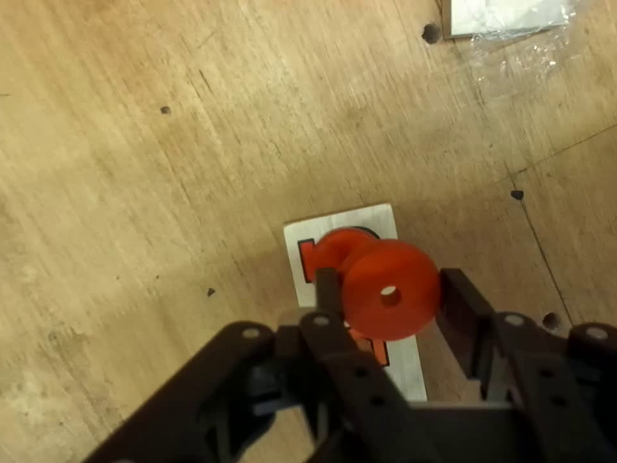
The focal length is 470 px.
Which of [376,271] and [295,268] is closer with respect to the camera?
[376,271]

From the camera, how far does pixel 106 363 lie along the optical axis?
0.244m

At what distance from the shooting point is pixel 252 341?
0.114 metres

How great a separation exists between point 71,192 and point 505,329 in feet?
0.676

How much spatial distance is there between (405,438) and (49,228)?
0.713 feet

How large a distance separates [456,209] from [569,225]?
0.191 feet

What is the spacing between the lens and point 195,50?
224mm

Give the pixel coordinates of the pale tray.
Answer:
(405, 369)

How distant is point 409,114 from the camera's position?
0.231 m

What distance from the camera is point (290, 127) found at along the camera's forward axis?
0.230 meters

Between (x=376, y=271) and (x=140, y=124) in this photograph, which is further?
(x=140, y=124)

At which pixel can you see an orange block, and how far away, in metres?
[390,318], 0.161 metres

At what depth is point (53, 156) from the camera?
230mm

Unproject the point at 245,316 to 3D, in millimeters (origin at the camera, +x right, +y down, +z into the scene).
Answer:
(-32, 44, 243)

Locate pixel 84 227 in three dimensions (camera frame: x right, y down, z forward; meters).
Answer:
(-0.112, -0.002, 0.235)

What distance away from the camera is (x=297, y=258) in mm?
239

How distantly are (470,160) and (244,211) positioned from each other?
11.5 cm

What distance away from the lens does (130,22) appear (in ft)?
0.728
